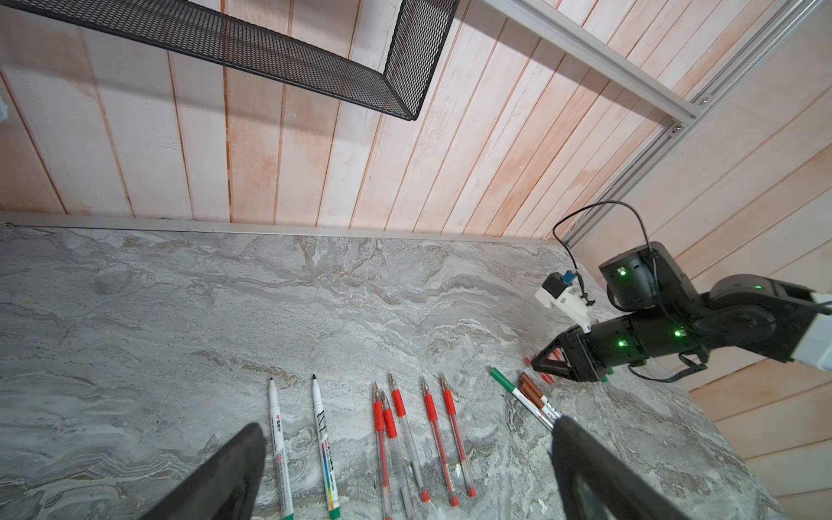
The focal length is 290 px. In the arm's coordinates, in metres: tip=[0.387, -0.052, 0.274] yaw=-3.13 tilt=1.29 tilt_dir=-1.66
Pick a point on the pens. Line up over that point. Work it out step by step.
Pens: pixel (430, 407)
Spot straight below the gripper: below the picture
Error right in the picture ≈ 0.127 m
Error up in the picture ≈ 0.124 m
Picture right, in the arm's axes = (cos(yaw), sin(yaw)) = (cos(-3.13), sin(-3.13)) = (-1.000, -0.012)
Picture up, in the arm's axes = (-sin(yaw), cos(yaw)) = (0.012, -1.000)
Move = error right * picture right + error up * picture up = 0.127 * (-1.000, -0.012) + 0.124 * (0.012, -1.000) = (-0.126, -0.126) m
New position = tip + move = (0.387, -0.052) + (-0.126, -0.126) = (0.261, -0.178) m
Distance to move = sqrt((-0.126)^2 + (-0.126)^2) = 0.178 m
Already lined up (within 0.02 m)? 0.178 >= 0.02, so no
